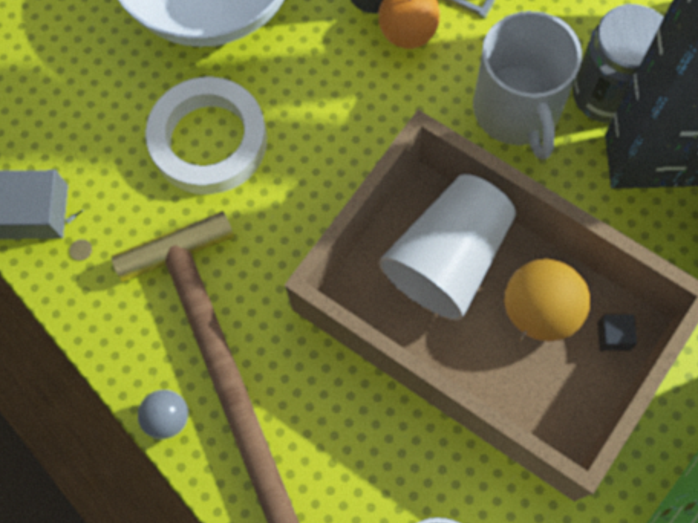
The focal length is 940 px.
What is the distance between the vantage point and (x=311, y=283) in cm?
81.7

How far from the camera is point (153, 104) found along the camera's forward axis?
3.070 feet

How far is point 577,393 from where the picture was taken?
826 millimetres

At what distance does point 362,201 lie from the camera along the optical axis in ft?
2.672

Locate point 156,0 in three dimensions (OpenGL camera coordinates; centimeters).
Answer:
(-19.3, 26.2, -96.1)

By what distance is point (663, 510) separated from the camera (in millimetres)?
767

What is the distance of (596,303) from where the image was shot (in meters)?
0.853

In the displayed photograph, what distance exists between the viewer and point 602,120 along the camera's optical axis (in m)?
0.904

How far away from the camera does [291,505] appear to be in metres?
0.789

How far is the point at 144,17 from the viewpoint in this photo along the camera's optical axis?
93.0 centimetres
